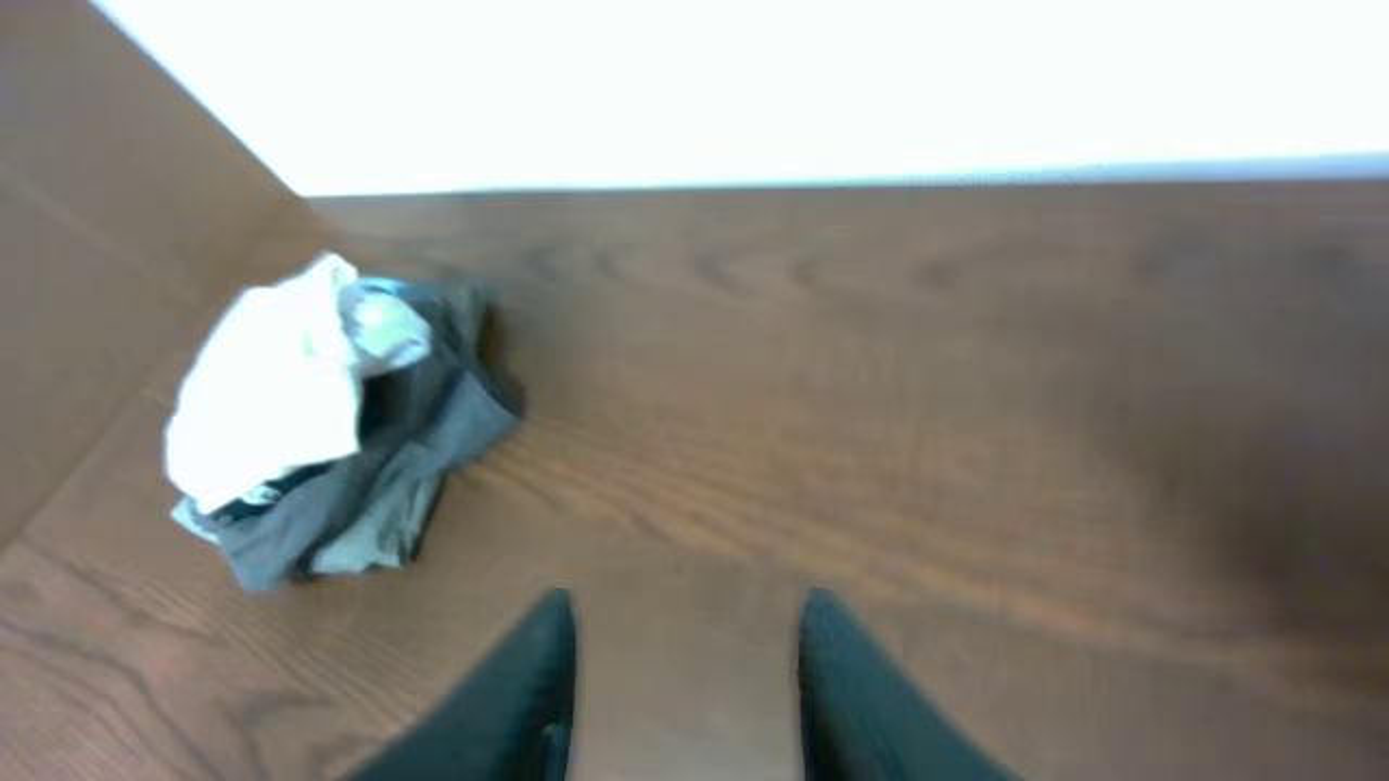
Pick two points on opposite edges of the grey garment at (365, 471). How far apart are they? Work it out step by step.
True size ≈ 28.2 cm
Edge pixels: (271, 589), (481, 327)
Size in the image = √((481 − 271)² + (589 − 327)²) = 336 px
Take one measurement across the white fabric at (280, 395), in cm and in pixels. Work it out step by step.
True size ≈ 20.8 cm
Edge pixels: (198, 506), (360, 289)
Size in the image = √((360 − 198)² + (506 − 289)²) = 271 px
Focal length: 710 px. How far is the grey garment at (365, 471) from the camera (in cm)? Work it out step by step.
Depth = focal length × true size ÷ size in the image = 710 × 28.2 ÷ 336 = 59.6 cm
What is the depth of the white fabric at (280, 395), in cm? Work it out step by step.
Depth = focal length × true size ÷ size in the image = 710 × 20.8 ÷ 271 = 54.5 cm
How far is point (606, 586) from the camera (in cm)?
48.5
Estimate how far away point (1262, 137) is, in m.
0.462
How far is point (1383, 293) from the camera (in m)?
0.404
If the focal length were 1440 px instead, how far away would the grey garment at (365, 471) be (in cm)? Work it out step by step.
Depth = focal length × true size ÷ size in the image = 1440 × 28.2 ÷ 336 = 120.9 cm
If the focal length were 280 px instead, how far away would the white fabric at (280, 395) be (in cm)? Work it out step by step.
Depth = focal length × true size ÷ size in the image = 280 × 20.8 ÷ 271 = 21.5 cm
